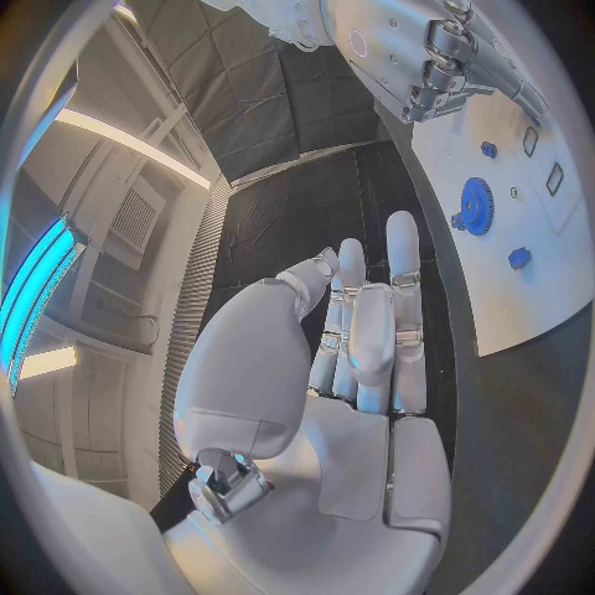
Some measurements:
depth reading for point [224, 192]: 1.37 m.
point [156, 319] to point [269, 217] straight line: 1.44 m.
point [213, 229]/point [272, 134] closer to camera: Point [272, 134].
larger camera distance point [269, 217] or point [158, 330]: Point [158, 330].
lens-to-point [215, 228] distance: 1.26 m.
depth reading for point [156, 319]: 1.35 m.
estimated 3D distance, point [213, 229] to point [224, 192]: 0.35 m.
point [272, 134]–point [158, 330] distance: 1.71 m.
